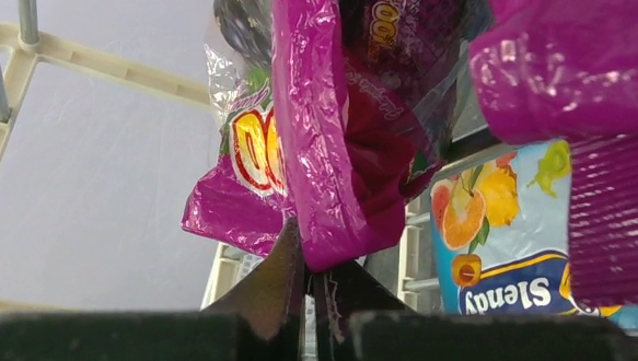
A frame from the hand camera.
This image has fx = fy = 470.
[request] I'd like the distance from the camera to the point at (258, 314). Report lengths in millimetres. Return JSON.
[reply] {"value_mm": 76}
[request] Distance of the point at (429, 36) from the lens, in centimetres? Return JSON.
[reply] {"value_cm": 11.4}
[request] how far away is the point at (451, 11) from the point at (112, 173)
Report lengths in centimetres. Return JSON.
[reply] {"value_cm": 64.4}
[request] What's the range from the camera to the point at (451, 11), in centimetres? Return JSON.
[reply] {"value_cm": 11.4}
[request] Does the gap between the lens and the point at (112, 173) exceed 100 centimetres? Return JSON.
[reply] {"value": false}
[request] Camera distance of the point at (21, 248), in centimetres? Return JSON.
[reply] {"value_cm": 63.2}
